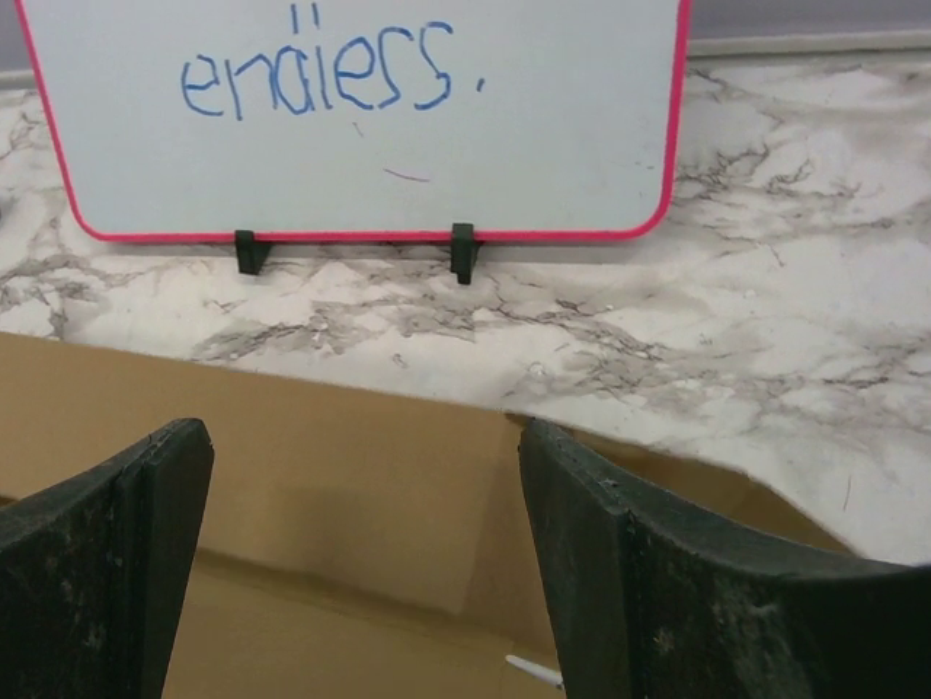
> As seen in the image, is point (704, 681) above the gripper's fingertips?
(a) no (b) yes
(a)
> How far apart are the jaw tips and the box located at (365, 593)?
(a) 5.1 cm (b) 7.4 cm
(a)
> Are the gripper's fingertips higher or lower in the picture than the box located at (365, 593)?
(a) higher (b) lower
(a)
